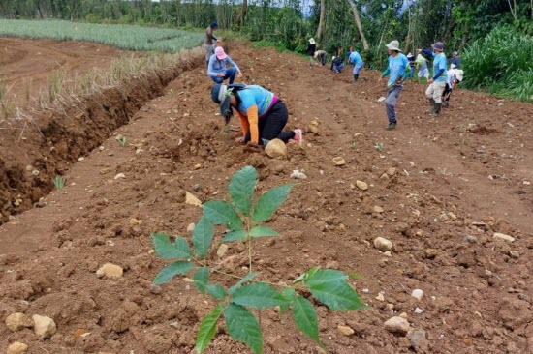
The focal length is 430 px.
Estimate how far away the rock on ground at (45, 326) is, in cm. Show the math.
Endpoints: (33, 326), (56, 326)
Real size: about 11.8 cm
Apparent size = 56 - 33 = 23 px
Depth = focal length * real size / apparent size = 430 * 11.8 / 23 = 220.6 cm
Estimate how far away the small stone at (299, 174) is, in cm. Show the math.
Endpoints: (290, 174), (307, 176)
Real size: about 16.8 cm
Apparent size = sqrt((307 - 290)^2 + (176 - 174)^2) = 17 px
Depth = focal length * real size / apparent size = 430 * 16.8 / 17 = 424.9 cm
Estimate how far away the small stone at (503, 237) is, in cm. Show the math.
Endpoints: (493, 234), (514, 240)
Real size: about 19.1 cm
Apparent size = sqrt((514 - 493)^2 + (240 - 234)^2) = 22 px
Depth = focal length * real size / apparent size = 430 * 19.1 / 22 = 373.3 cm
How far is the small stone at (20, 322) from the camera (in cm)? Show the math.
Endpoints: (4, 322), (33, 322)
Real size: about 14.2 cm
Apparent size = 33 - 4 = 29 px
Depth = focal length * real size / apparent size = 430 * 14.2 / 29 = 210.6 cm
